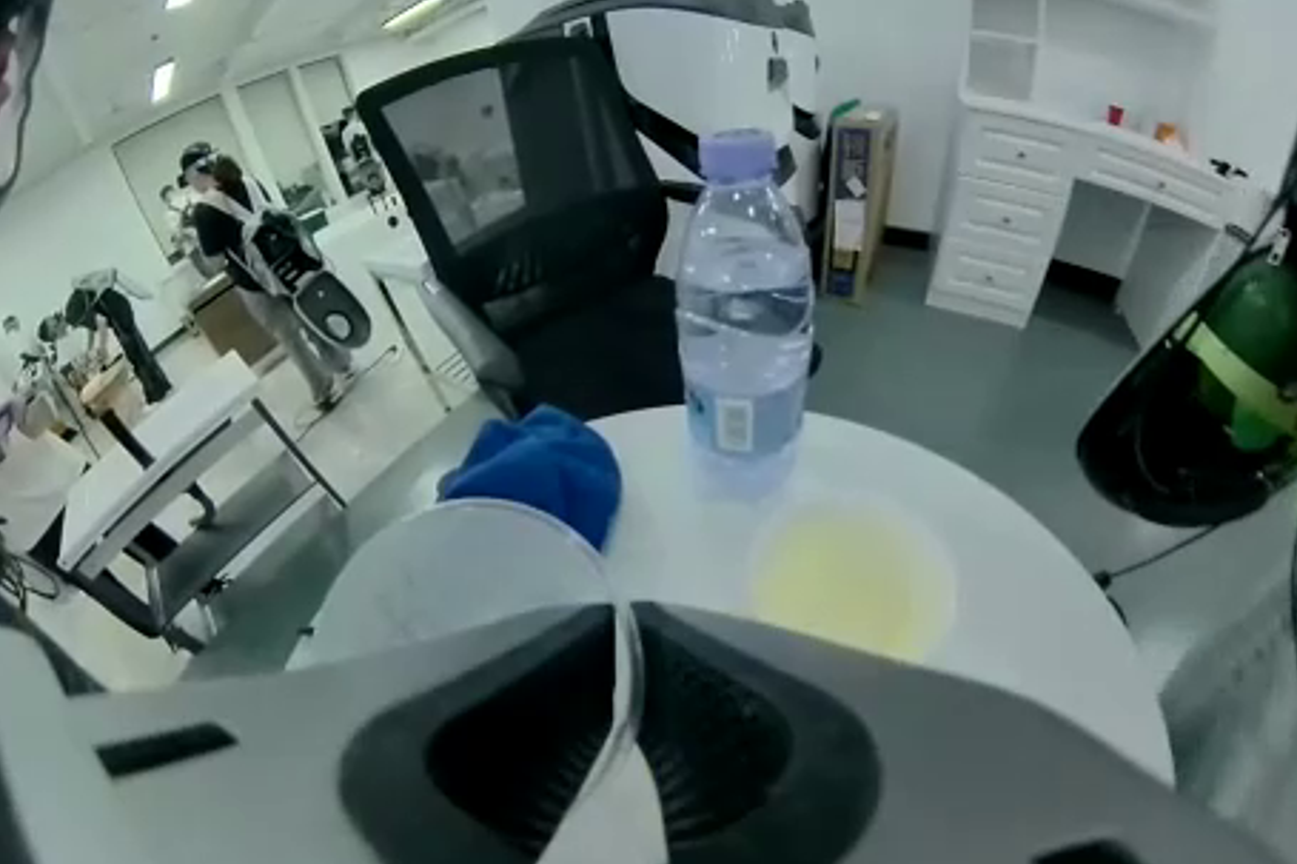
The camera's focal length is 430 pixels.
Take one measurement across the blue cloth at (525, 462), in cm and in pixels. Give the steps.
Physical size: about 9.8 cm
Edge pixels: (471, 445), (620, 492)
Size in pixels = sqrt((620 - 471)^2 + (492 - 445)^2) = 156 px
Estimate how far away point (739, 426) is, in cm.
21.3
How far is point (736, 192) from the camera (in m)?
0.157
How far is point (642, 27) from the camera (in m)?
0.682
